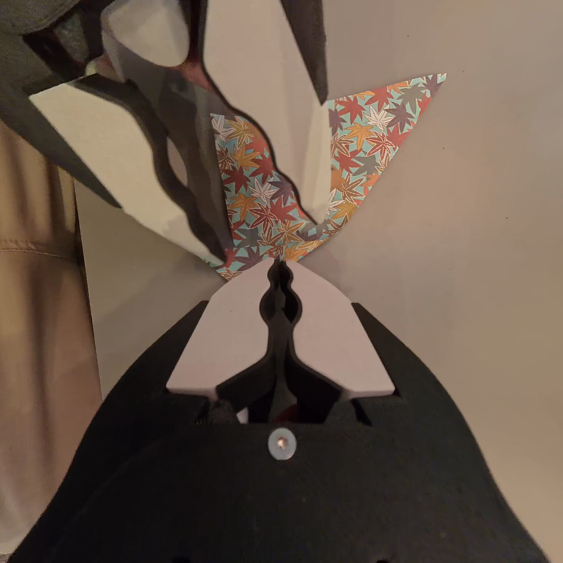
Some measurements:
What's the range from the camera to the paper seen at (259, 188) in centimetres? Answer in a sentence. In camera coordinates, the paper seen at (259, 188) has a depth of 15.1 cm.
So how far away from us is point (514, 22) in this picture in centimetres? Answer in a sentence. From the look of it, point (514, 22) is 16.0 cm from the camera.
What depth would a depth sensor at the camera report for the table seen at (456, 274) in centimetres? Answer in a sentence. The camera's distance to the table seen at (456, 274) comes out to 14.6 cm.
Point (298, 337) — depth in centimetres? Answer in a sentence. Seen from the camera, point (298, 337) lies at a depth of 7.9 cm.
